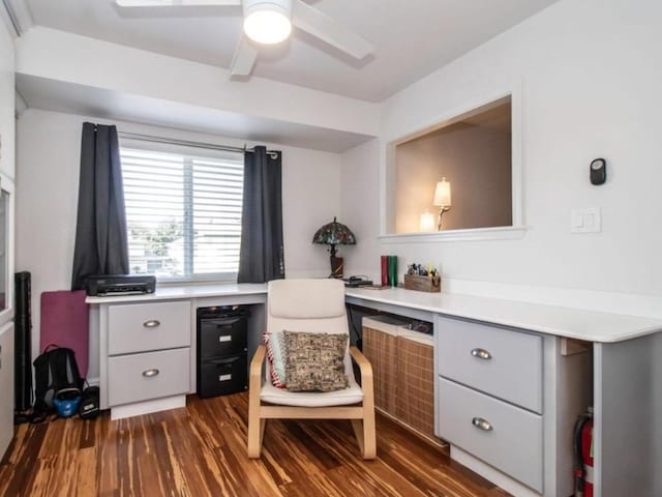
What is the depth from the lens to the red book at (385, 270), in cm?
311.7
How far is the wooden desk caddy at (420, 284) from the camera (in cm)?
270.9
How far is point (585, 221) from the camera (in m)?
1.877
